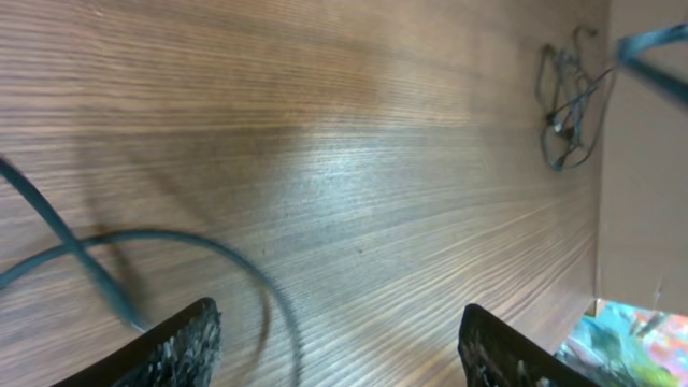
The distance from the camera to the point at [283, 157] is 21.2 cm.
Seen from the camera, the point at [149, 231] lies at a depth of 16.4 cm.
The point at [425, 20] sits 29.9 cm from the camera.
